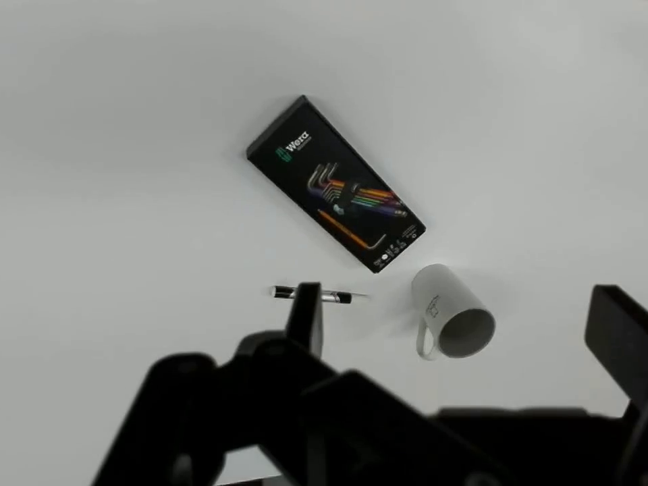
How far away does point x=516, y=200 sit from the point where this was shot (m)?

0.718 m

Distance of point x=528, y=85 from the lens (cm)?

63.5 cm

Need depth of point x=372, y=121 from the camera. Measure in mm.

618 mm

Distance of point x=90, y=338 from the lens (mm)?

689 mm

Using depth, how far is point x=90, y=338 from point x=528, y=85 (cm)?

67.1 cm

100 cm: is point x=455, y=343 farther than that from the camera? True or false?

False

